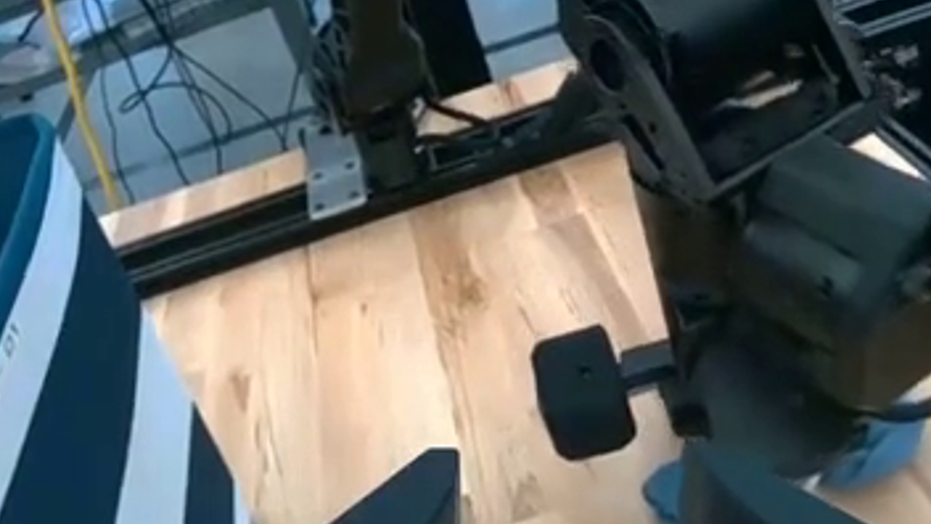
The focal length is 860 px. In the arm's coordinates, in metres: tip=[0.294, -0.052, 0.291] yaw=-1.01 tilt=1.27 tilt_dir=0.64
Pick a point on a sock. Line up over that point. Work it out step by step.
Sock: at (884, 459)
Where the gripper would land: below the image
Gap right in the image ≈ 0.119 m
Gap up in the image ≈ 0.233 m
Image right, in the arm's axes = (cos(yaw), sin(yaw)) = (cos(-1.01), sin(-1.01)) = (0.532, -0.847)
Image up, in the arm's axes = (-sin(yaw), cos(yaw)) = (0.847, 0.532)
Move = gap right * image right + gap up * image up = 0.119 * (0.532, -0.847) + 0.233 * (0.847, 0.532) = (0.261, 0.023) m
New position = tip + move = (0.294, -0.052) + (0.261, 0.023) = (0.555, -0.029) m
Distance to move = sqrt(0.261^2 + 0.023^2) = 0.262 m
Lined up to begin with (within 0.02 m)? 0.262 >= 0.02, so no
